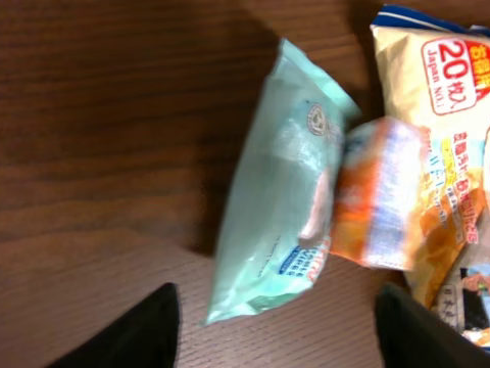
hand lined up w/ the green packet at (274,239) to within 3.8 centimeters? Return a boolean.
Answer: True
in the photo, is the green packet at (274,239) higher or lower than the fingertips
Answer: Higher
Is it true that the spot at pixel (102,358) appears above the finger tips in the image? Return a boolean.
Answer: False
